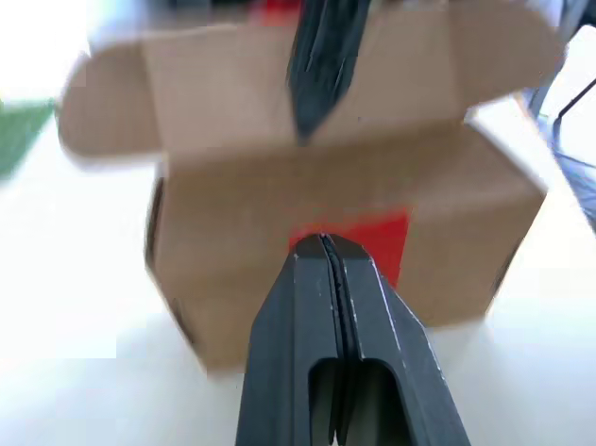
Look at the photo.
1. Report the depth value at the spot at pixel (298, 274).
6.8 cm.
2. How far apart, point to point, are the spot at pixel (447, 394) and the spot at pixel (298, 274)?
3.0 cm.
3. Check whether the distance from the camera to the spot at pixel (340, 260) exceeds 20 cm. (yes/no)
No.
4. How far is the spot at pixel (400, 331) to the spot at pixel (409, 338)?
0.2 cm.
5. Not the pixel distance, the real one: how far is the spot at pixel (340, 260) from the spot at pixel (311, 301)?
1.3 cm.
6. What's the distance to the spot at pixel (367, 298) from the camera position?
6.4 cm.
